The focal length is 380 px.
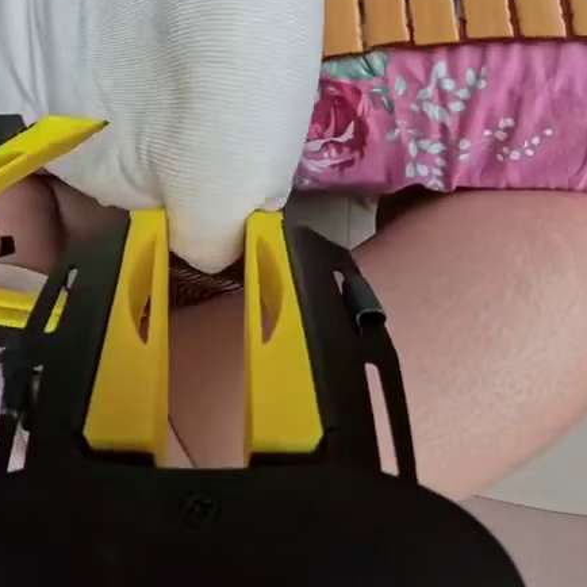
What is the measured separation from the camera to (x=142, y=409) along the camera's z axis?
65 mm

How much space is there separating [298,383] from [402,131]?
0.480 ft

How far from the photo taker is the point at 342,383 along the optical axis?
7.6 centimetres

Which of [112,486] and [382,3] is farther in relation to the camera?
[382,3]

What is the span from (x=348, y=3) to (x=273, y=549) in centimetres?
20.0

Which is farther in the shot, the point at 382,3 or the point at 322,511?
the point at 382,3

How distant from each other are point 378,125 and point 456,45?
0.055 meters

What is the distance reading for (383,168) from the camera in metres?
0.197

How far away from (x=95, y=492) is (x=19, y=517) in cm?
1.2

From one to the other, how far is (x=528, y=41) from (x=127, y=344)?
0.590ft

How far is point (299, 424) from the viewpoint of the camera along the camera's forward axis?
0.069 metres

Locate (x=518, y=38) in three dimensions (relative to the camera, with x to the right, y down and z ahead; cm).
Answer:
(10.0, -9.5, 12.2)

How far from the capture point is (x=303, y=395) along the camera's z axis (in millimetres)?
73

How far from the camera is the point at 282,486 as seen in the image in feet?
0.181

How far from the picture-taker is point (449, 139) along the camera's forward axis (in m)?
0.166

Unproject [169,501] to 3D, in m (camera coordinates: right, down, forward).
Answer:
(-0.016, 0.031, 0.050)

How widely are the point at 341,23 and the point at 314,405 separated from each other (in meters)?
0.170

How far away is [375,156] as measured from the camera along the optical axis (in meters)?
0.191

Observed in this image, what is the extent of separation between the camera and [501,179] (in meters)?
0.173

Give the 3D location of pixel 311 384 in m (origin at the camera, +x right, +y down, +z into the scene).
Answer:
(0.004, 0.018, 0.075)
